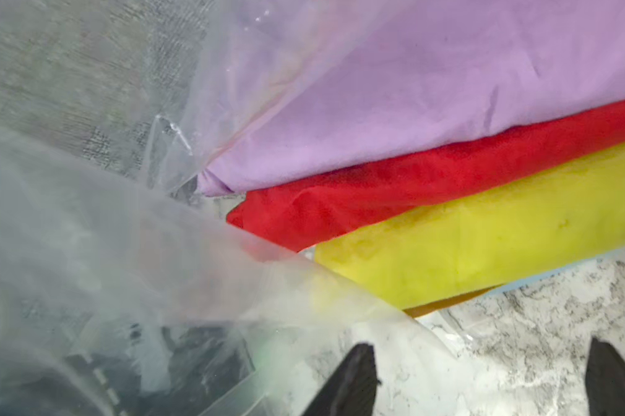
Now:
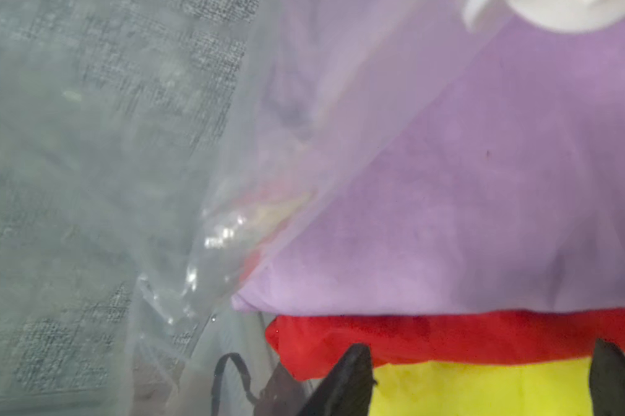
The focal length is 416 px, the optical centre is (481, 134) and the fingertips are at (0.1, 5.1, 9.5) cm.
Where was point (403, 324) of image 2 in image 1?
[368, 172]
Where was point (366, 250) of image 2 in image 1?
[343, 114]
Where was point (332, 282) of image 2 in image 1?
[311, 140]
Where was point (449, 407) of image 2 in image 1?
[399, 257]
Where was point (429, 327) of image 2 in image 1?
[389, 172]
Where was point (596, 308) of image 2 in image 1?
[515, 127]
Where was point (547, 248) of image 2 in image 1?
[487, 87]
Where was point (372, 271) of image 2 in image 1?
[349, 126]
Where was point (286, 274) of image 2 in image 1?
[265, 142]
